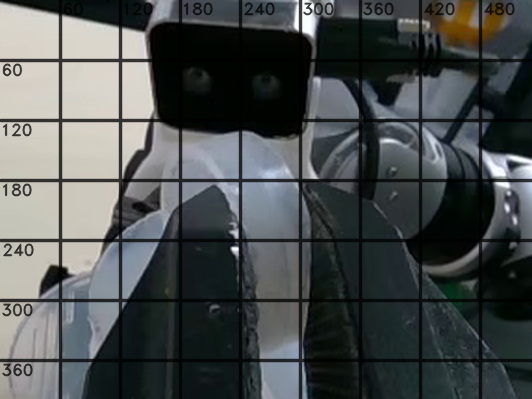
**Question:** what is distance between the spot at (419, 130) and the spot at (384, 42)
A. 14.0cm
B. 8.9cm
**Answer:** A

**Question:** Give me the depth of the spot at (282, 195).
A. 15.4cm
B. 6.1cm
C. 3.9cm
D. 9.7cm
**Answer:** D

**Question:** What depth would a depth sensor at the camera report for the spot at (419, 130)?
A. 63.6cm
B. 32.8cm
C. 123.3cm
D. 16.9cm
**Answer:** B

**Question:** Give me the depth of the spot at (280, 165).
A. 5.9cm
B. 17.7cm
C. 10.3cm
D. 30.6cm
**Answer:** C

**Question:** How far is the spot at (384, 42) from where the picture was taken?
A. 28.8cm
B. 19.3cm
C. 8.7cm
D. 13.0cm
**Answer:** B

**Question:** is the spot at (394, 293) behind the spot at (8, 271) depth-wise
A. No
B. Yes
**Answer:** A

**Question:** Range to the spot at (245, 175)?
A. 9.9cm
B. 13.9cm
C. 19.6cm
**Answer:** A

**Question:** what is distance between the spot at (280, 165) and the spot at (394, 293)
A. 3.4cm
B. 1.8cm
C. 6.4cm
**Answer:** A

